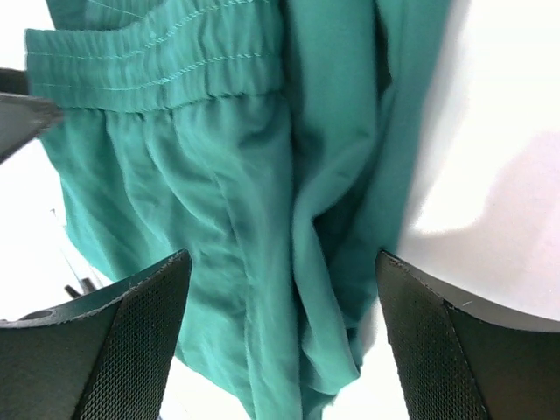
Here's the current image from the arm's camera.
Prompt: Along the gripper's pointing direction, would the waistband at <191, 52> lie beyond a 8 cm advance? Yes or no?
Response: No.

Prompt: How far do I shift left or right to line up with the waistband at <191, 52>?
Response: Left 3.6 cm.

